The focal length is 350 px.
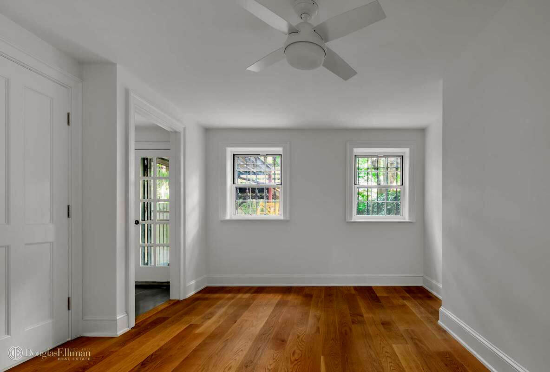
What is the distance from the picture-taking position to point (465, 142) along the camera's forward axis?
108 inches

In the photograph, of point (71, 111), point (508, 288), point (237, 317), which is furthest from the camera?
point (237, 317)

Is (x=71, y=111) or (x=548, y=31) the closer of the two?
(x=548, y=31)

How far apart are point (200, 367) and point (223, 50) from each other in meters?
2.35

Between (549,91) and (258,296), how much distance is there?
3.80m

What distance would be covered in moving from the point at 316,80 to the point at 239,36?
3.49 ft

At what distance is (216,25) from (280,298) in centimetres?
337

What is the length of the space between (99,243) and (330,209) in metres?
3.31

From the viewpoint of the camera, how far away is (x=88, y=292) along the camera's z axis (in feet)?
9.73

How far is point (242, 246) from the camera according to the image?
17.4ft

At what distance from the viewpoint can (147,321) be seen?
3484mm

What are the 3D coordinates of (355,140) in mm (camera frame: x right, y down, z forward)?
(1236, -695, 5309)

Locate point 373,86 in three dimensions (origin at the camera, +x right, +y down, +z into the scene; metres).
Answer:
(0.99, -0.99, 3.46)

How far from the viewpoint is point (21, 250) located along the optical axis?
245cm

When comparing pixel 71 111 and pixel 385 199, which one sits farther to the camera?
pixel 385 199

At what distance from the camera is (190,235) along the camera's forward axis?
4.60 m

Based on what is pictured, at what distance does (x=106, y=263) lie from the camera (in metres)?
2.96

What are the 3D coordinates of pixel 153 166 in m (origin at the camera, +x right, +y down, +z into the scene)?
(-1.91, -0.30, 5.43)

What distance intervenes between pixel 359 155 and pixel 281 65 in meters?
2.88

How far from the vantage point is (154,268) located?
5.31 m

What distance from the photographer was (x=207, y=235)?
5312 millimetres

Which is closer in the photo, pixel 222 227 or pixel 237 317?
pixel 237 317

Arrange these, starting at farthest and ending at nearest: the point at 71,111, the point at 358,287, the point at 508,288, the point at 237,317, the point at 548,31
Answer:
the point at 358,287 > the point at 237,317 > the point at 71,111 > the point at 508,288 > the point at 548,31
